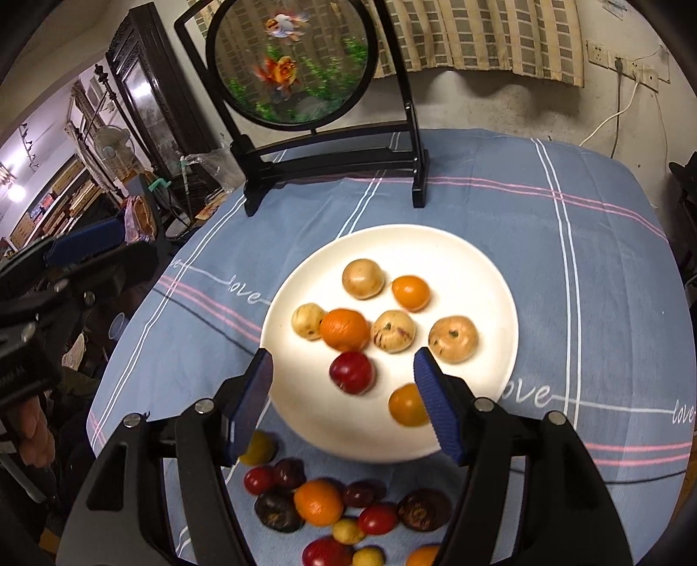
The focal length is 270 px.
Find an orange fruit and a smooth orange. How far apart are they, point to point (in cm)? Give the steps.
Orange fruit: pixel (344, 331), depth ≈ 23.6 cm
Smooth orange: pixel (410, 289), depth ≈ 25.4 cm
Gap in the image plane ≈ 7.3 cm
Depth gap = 25.4 − 23.6 = 1.8 cm
Straight-line distance = √(gap in the image plane² + depth gap²) = √(7.3² + 1.8²) = 7.5 cm
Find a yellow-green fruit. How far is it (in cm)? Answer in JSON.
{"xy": [260, 453], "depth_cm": 20.5}
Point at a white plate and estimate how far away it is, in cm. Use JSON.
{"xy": [349, 427], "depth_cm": 21.6}
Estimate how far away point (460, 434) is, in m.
0.066
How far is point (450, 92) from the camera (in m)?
0.729
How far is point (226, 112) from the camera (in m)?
0.402
